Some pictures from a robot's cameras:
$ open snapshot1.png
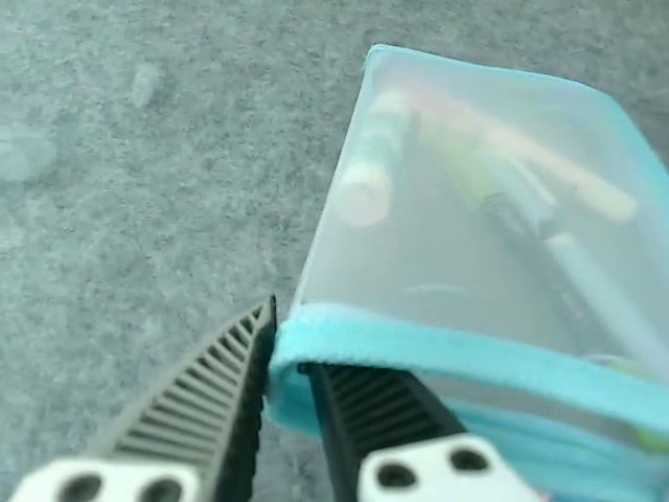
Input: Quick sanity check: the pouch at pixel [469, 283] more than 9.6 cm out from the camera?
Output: yes
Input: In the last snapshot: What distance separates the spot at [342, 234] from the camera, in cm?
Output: 21.1 cm
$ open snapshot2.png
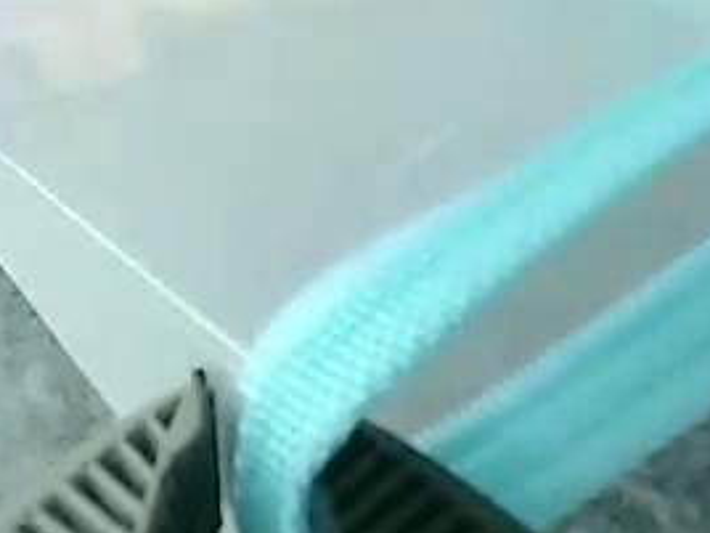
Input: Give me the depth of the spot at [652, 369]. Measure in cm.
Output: 13.4 cm
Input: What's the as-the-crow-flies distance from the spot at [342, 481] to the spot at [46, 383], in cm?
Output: 11.6 cm
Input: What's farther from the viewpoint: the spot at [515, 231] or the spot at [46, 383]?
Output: the spot at [46, 383]
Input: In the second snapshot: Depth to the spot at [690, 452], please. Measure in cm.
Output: 19.4 cm
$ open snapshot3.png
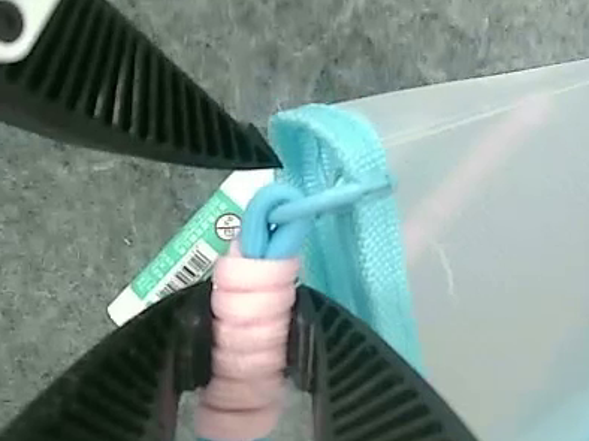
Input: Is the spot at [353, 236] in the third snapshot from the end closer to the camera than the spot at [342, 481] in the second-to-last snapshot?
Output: no
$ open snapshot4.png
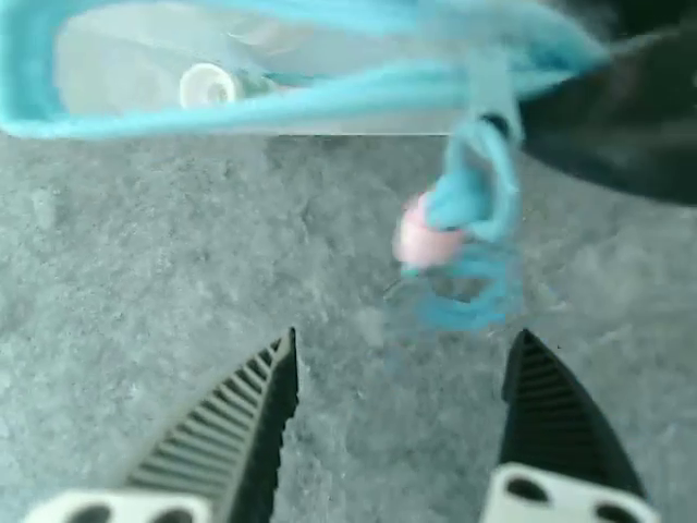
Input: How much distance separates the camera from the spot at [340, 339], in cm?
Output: 23.0 cm
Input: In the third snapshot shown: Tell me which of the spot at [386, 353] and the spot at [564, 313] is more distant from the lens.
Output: the spot at [564, 313]
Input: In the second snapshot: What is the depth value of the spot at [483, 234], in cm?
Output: 11.6 cm
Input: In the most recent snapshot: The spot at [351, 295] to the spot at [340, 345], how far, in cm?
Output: 2.4 cm
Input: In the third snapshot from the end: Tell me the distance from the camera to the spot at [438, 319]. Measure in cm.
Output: 11.3 cm
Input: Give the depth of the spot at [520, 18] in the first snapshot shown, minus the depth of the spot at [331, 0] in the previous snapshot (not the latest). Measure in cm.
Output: 4.8 cm
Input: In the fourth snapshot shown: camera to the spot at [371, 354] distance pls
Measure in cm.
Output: 22.6 cm
